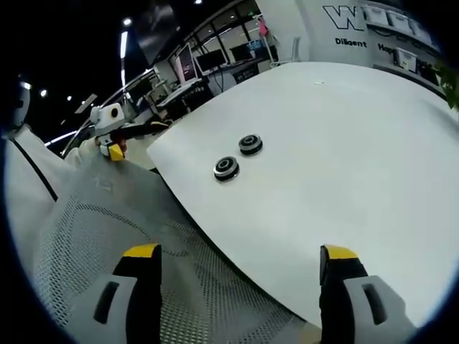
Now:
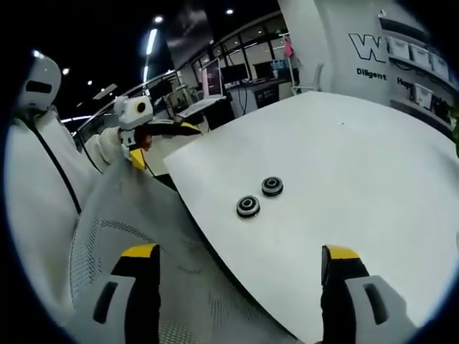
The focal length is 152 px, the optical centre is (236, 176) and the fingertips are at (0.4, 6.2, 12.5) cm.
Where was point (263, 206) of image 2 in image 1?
[242, 165]
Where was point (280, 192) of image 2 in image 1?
[259, 148]
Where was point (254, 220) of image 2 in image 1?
[233, 181]
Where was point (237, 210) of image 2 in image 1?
[213, 173]
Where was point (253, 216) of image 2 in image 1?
[231, 177]
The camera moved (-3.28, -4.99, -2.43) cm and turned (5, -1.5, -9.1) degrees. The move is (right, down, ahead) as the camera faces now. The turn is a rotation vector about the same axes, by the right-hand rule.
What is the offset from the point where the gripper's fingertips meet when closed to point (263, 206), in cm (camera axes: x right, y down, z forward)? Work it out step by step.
Match in image 1: (242, 165)
Lens distortion: small
With the camera's turn undone = (242, 165) rotated by (-5, 1.5, 9.1) degrees = (247, 180)
Disparity in y = 180 - 206 = -26 px
Pixels from centre = 180 - 176 = 4 px
Depth = (focal length × move down - pixels from centre × move ahead) / disparity = (152 × (-4.99) - 4 × (-2.43)) / (-26) = (-758.48 - (-9.72)) / (-26) = -748.76 / (-26) = 28.8 cm
Right of the camera = (x - centre x) × depth / focal length = (263 - 236) × 28.8 / 152 = 5.1 cm
Down from the camera = (y - centre y) × depth / focal length = (206 - 176) × 28.8 / 152 = 5.7 cm
Offset = (right, down, depth) - fingertips = (5.1, 5.7, 28.8) - (0.4, 6.2, 12.5) = (4.7, -0.5, 16.3) cm
Between the fingers? no
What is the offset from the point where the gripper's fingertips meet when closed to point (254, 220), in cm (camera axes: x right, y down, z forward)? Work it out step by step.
Match in image 1: (233, 181)
Lens distortion: small
With the camera's turn undone = (233, 181) rotated by (-5, 1.5, 9.1) degrees = (235, 194)
Disparity in y = 194 - 220 = -26 px
Pixels from centre = 194 - 176 = 18 px
Depth = (focal length × move down - pixels from centre × move ahead) / disparity = (152 × (-4.99) - 18 × (-2.43)) / (-26) = (-758.48 - (-43.74)) / (-26) = -714.74 / (-26) = 27.5 cm
Right of the camera ≈ 3.5 cm
Down from the camera ≈ 8.2 cm
Offset = (right, down, depth) - fingertips = (3.5, 8.2, 27.5) - (0.4, 6.2, 12.5) = (3.1, 2.0, 15.0) cm
Between the fingers? no
